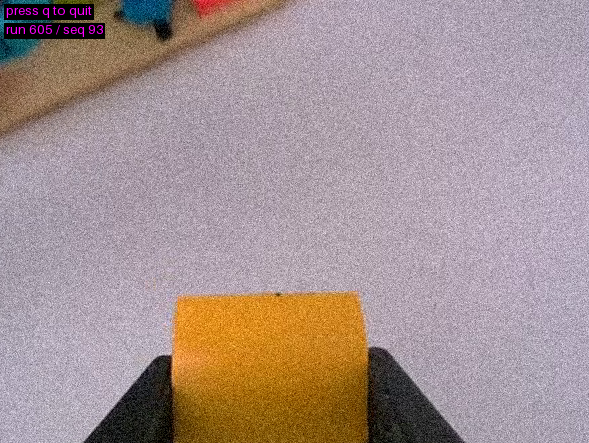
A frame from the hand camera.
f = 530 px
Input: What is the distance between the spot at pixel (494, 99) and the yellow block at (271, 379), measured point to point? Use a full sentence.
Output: The vector from the spot at pixel (494, 99) to the yellow block at (271, 379) has a length of 0.310 metres.
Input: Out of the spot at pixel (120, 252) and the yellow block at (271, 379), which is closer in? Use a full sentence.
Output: Of the yellow block at (271, 379) and the spot at pixel (120, 252), the one nearer the lens is the yellow block at (271, 379).
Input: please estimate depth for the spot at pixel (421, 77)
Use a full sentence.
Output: In this image, the depth of the spot at pixel (421, 77) is roughly 0.357 metres.
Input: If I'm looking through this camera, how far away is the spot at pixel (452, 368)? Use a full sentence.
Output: From the viewpoint of this photo, the spot at pixel (452, 368) is 0.282 metres away.
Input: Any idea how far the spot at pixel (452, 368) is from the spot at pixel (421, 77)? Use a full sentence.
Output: The Euclidean distance from the spot at pixel (452, 368) to the spot at pixel (421, 77) measures 0.189 metres.
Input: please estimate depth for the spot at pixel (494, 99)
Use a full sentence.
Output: In camera coordinates, the spot at pixel (494, 99) has a depth of 0.345 metres.
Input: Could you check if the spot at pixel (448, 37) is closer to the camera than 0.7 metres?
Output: Yep
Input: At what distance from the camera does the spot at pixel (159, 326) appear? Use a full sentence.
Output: As far as I can tell, the spot at pixel (159, 326) is 0.304 metres from the camera.
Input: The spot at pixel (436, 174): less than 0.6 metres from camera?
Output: Yep
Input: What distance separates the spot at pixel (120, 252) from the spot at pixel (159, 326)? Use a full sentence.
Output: As the crow flies, the spot at pixel (120, 252) to the spot at pixel (159, 326) is 0.055 metres.
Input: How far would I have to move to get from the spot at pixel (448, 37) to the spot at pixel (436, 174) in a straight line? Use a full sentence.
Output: The estimated distance from the spot at pixel (436, 174) to the spot at pixel (448, 37) is 0.111 metres.
